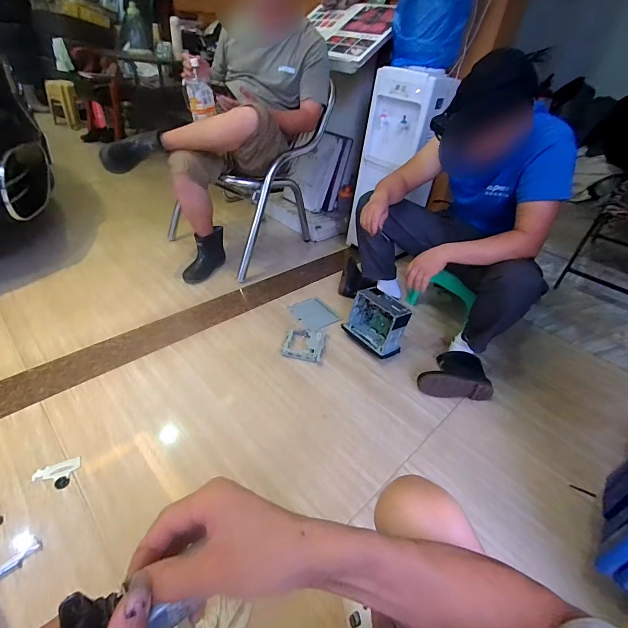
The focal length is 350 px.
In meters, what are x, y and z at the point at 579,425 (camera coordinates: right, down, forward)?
(0.782, 0.330, 1.045)

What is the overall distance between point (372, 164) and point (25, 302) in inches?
58.66

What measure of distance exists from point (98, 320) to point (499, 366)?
1.516 metres

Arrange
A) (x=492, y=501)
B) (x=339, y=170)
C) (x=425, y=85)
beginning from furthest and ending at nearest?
(x=339, y=170) → (x=425, y=85) → (x=492, y=501)

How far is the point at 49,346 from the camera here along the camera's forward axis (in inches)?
45.15

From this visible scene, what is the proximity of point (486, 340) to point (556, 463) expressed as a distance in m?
0.370

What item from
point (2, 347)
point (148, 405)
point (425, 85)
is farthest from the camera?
point (425, 85)

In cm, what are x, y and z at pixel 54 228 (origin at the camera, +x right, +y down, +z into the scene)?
(-114.4, -37.8, 156.5)

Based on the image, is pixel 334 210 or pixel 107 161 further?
pixel 334 210

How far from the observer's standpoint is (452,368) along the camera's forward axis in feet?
3.904

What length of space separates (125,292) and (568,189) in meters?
1.500

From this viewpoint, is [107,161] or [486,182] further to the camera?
[107,161]

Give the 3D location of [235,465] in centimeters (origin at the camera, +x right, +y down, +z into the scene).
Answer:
(-19.1, 37.1, 86.6)

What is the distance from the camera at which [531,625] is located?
11.17 inches

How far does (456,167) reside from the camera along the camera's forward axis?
1.095m

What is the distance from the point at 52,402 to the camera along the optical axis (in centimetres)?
98.4

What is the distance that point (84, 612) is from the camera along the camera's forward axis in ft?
0.715

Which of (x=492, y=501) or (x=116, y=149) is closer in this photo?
(x=492, y=501)

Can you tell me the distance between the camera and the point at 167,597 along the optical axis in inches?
9.21

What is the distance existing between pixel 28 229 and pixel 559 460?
205.3 cm

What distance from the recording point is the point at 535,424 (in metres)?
1.069

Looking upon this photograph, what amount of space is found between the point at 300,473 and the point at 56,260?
54.47 inches

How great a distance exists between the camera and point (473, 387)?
3.523 feet
